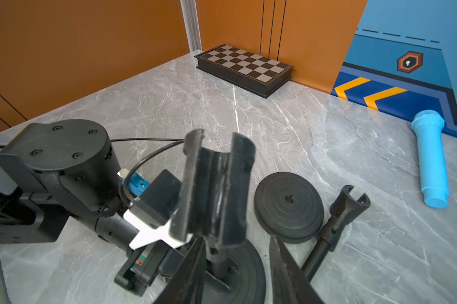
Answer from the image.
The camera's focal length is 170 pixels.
[request] Which is safer from a crop that removes the bottom part of the photo, the spare pole at column 324, row 241 or the mic at column 432, row 162? Return JSON.
[reply] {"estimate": "the mic"}
[request] Which side of the mic at column 432, row 162, right or left as the camera sees it, would you poke so that it slides farther from the spare pole at column 324, row 241? Return JSON.
[reply] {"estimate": "left"}
[request] Is the mic at column 432, row 162 closer to the image's right edge than to its left edge? Return JSON.
[reply] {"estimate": "yes"}
[request] In the camera view, which side of the spare pole at column 324, row 241, right or left, faces toward the gripper? Return JSON.
[reply] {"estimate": "left"}
